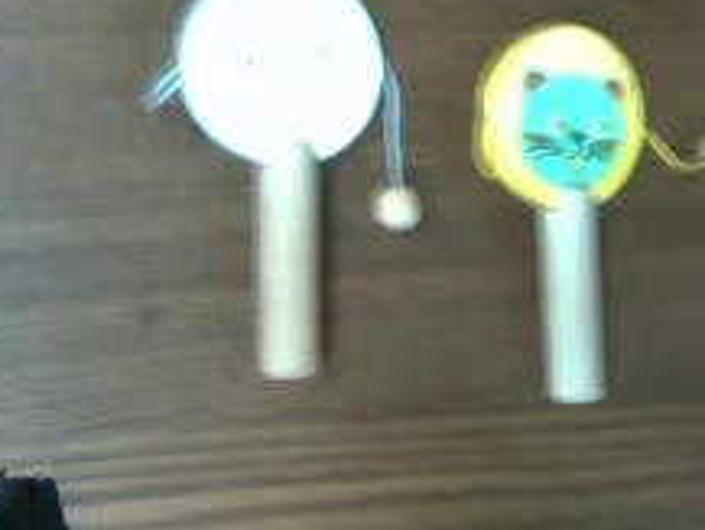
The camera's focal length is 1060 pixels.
the spot at pixel (284,505) camera depth (centimeters) = 28.6
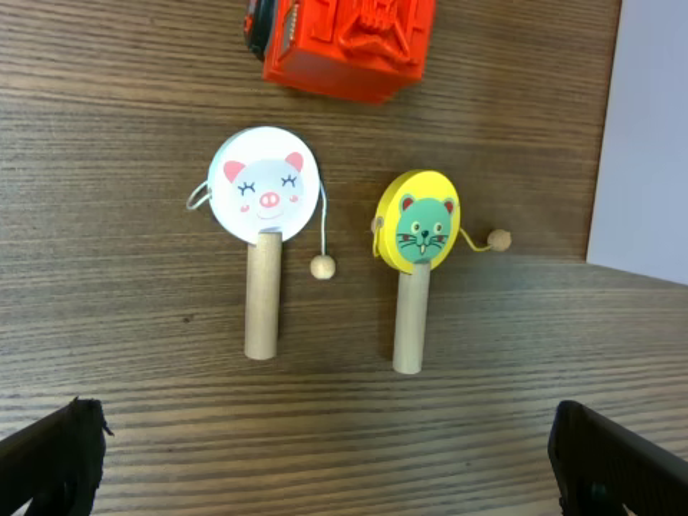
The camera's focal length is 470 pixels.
the spot at pixel (105,155) camera depth (centimeters) = 18.9
